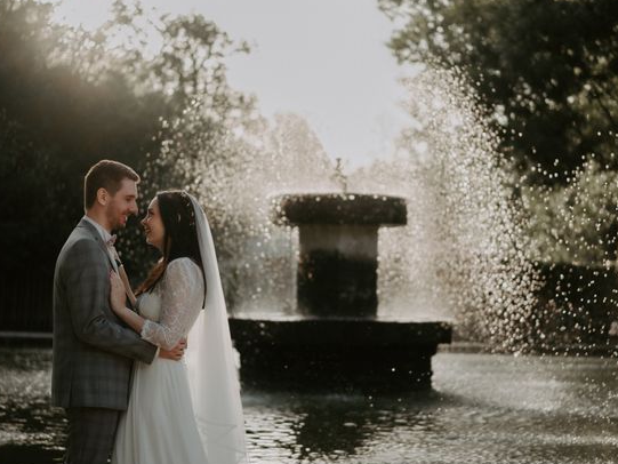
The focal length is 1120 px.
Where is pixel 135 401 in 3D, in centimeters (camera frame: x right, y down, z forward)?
(-73, 72, 474)

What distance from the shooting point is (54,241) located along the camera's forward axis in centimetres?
2750

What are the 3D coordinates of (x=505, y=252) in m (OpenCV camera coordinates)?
(4.81, 0.49, 27.34)

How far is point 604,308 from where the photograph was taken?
25.8 m

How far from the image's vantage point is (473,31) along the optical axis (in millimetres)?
28854

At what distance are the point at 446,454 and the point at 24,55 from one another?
23723mm

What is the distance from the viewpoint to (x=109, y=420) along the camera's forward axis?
183 inches

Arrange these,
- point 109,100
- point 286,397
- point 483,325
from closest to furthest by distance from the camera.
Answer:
point 286,397, point 483,325, point 109,100

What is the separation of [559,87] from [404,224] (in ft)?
47.4

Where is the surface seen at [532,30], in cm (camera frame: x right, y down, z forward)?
(523, -471, 2605)

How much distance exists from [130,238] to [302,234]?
1716cm

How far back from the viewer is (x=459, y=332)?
80.9 ft

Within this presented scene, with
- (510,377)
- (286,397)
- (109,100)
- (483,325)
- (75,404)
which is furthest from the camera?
(109,100)

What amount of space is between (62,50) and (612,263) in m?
17.0

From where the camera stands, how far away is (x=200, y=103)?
45124 millimetres

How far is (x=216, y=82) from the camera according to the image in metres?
47.4

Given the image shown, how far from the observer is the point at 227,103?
4886cm

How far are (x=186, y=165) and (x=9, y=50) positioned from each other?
761 centimetres

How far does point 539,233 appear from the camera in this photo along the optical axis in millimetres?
29674

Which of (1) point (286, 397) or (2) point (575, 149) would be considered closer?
(1) point (286, 397)

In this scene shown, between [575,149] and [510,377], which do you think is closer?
[510,377]

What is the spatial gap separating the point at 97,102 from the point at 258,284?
6.66m

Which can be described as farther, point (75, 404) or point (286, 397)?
point (286, 397)
